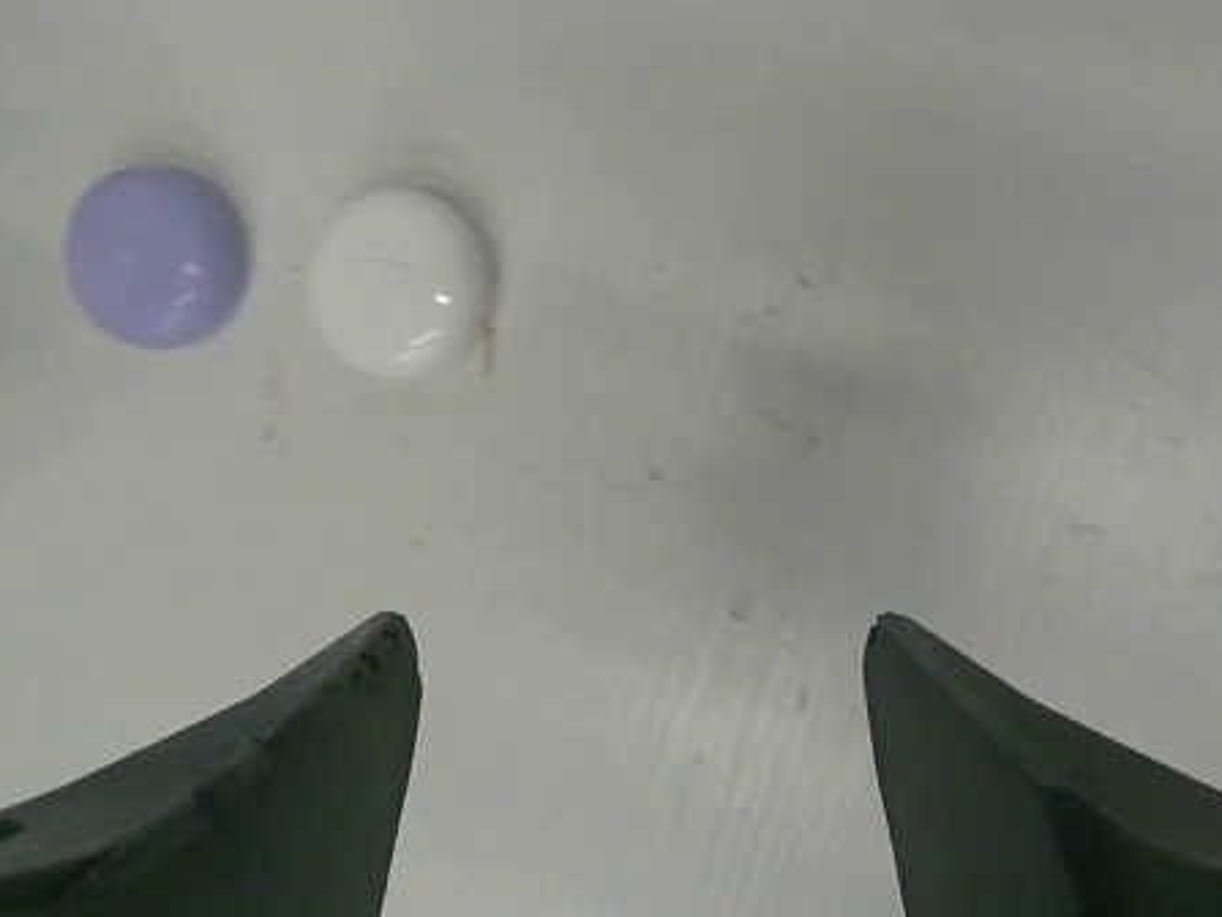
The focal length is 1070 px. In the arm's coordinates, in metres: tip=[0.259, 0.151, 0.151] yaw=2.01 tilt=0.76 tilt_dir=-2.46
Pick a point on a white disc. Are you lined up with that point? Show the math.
White disc: pixel (405, 263)
Spot straight below the gripper: (764, 501)
Offset right in the image ~ -0.091 m
Offset up in the image ~ 0.061 m
Image right, in the arm's axes = (cos(yaw), sin(yaw)) = (cos(2.01), sin(2.01)) = (-0.425, 0.905)
Image up, in the arm's axes = (-sin(yaw), cos(yaw)) = (-0.905, -0.425)
Move = offset right * image right + offset up * image up = -0.091 * (-0.425, 0.905) + 0.061 * (-0.905, -0.425) = (-0.017, -0.108) m
Goal = tip + move = (0.259, 0.151) + (-0.017, -0.108) = (0.242, 0.043) m
Distance to move = sqrt((-0.017)**2 + (-0.108)**2) = 0.109 m
Lined up (within 0.02 m)? 0.109 >= 0.02, so no
